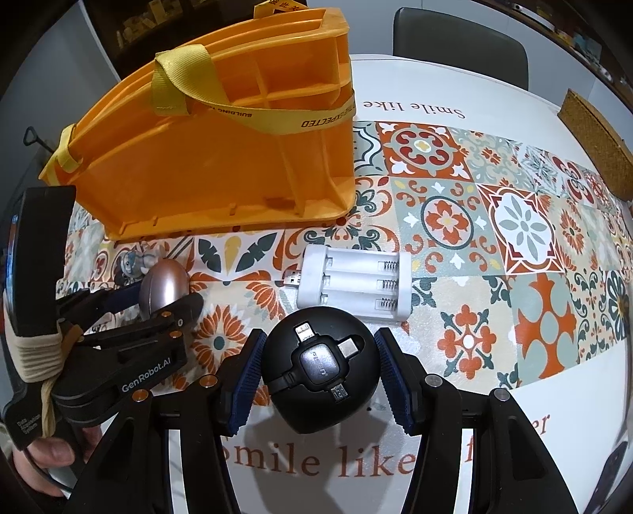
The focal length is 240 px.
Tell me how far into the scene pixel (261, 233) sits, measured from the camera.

20 cm

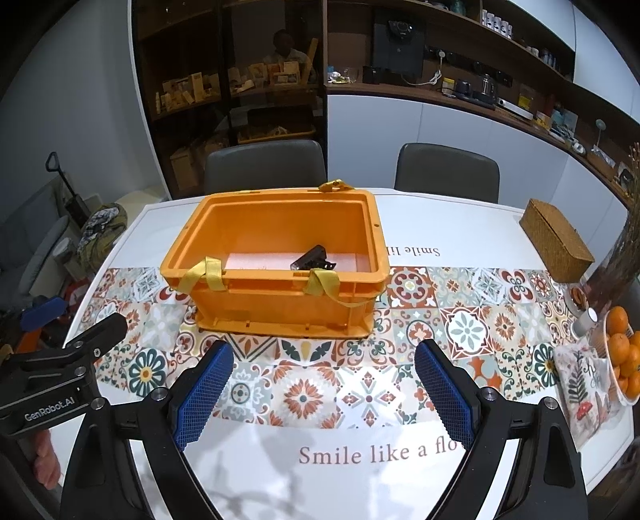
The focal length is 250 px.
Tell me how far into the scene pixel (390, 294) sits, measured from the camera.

43 cm

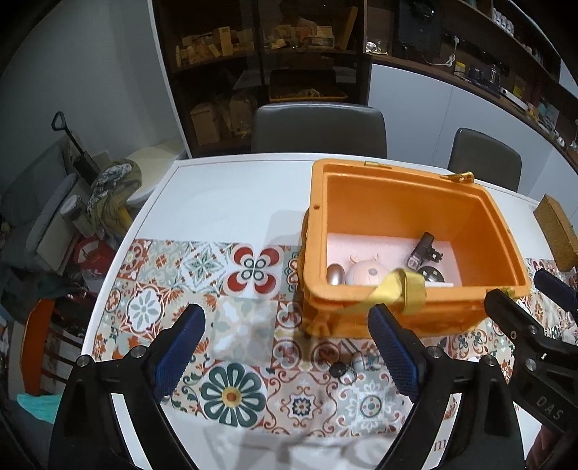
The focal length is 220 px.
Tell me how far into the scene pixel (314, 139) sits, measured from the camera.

56 cm

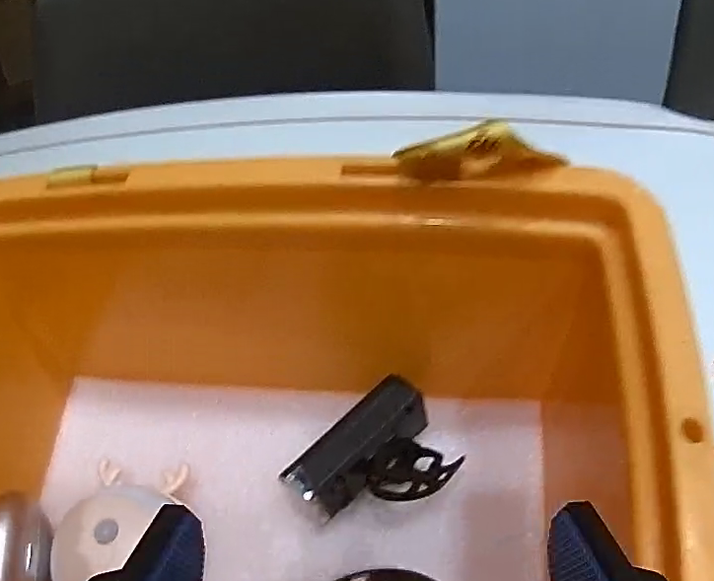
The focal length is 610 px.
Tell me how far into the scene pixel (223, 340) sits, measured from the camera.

27 cm

